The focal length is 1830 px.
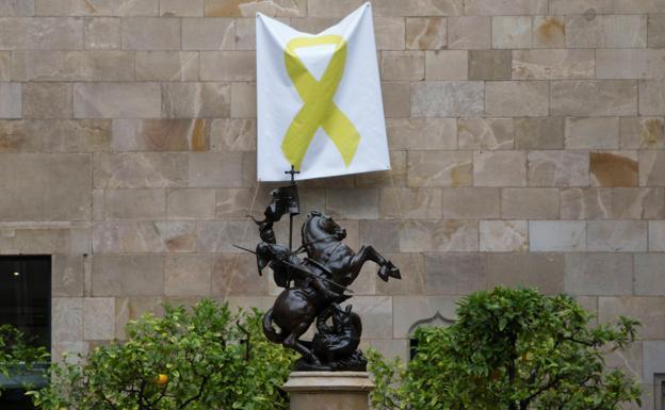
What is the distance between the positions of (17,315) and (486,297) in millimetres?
8350

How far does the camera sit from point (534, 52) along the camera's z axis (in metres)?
27.0

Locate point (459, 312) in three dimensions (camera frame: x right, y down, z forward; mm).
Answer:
(1545, 1306, 22219)

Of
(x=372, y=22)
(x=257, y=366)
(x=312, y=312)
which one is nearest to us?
(x=312, y=312)

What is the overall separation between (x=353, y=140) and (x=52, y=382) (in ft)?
18.1

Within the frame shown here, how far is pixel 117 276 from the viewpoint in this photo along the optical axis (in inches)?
1051

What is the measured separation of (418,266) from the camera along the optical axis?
26688 millimetres

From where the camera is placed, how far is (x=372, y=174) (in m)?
26.9

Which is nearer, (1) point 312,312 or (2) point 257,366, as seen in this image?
(1) point 312,312

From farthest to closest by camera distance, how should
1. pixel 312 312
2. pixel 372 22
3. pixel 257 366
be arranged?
pixel 372 22, pixel 257 366, pixel 312 312

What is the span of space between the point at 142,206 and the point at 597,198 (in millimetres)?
6663

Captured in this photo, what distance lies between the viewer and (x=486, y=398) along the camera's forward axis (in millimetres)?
22297

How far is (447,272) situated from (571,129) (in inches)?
110

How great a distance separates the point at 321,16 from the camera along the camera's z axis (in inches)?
1063

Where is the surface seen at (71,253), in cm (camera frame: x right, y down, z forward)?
(-381, 72, 2675)

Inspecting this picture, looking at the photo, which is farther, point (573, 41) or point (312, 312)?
point (573, 41)

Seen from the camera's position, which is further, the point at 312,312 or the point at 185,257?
the point at 185,257

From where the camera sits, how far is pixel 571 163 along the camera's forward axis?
26.9 metres

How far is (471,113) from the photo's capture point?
2692 cm

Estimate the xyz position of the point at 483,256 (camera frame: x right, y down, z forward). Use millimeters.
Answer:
(2199, 746, 26703)

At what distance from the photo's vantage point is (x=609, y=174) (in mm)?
26828

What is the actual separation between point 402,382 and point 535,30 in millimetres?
5981

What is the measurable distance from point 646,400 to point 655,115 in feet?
13.7
